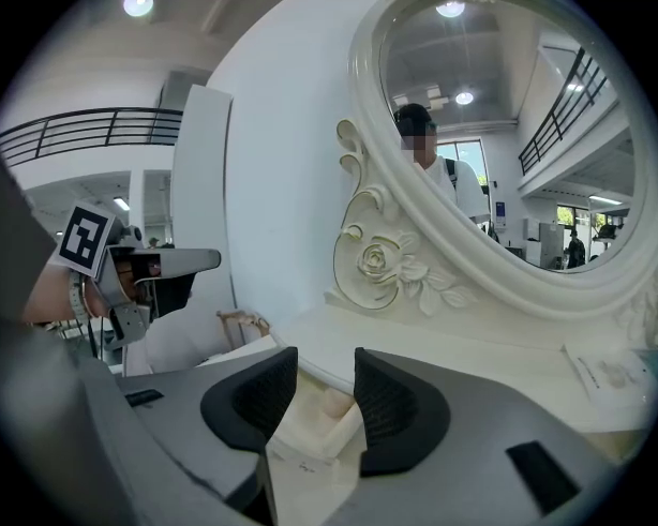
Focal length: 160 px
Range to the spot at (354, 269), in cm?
25.6 cm
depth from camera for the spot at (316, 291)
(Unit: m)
0.390 m
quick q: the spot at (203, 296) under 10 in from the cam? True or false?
False
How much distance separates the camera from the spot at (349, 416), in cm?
11.0 cm
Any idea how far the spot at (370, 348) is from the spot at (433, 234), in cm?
15.5 cm
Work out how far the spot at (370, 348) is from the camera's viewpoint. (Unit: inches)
7.0 in
